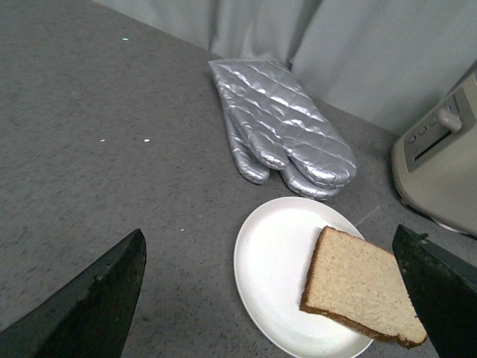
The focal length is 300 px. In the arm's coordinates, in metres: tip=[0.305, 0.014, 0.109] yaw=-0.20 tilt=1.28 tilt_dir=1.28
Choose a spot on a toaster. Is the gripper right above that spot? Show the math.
Toaster: pixel (434, 156)
Going straight down, the gripper lands: below the picture
Offset right in the picture ≈ 0.311 m
Offset up in the picture ≈ 0.253 m
Picture right, in the arm's axes = (cos(yaw), sin(yaw)) = (cos(-0.20), sin(-0.20)) = (0.980, -0.199)
Picture up, in the arm's axes = (-sin(yaw), cos(yaw)) = (0.199, 0.980)
Move = offset right × picture right + offset up × picture up = 0.311 × (0.980, -0.199) + 0.253 × (0.199, 0.980) = (0.355, 0.186) m
New position = tip + move = (0.305, 0.014) + (0.355, 0.186) = (0.660, 0.200) m
Length of the move = √(0.355² + 0.186²) = 0.401 m
Lined up (within 0.02 m)? 0.401 ≥ 0.02, so no
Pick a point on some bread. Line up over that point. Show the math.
Bread: pixel (355, 287)
Going straight down, the gripper lands: below the picture
Offset right in the picture ≈ 0.194 m
Offset up in the picture ≈ 0.087 m
Picture right, in the arm's axes = (cos(yaw), sin(yaw)) = (cos(-0.20), sin(-0.20)) = (0.980, -0.199)
Picture up, in the arm's axes = (-sin(yaw), cos(yaw)) = (0.199, 0.980)
Move = offset right × picture right + offset up × picture up = 0.194 × (0.980, -0.199) + 0.087 × (0.199, 0.980) = (0.207, 0.047) m
New position = tip + move = (0.305, 0.014) + (0.207, 0.047) = (0.512, 0.061) m
Length of the move = √(0.207² + 0.047²) = 0.212 m
Lined up before moving (within 0.02 m)? 0.212 ≥ 0.02, so no
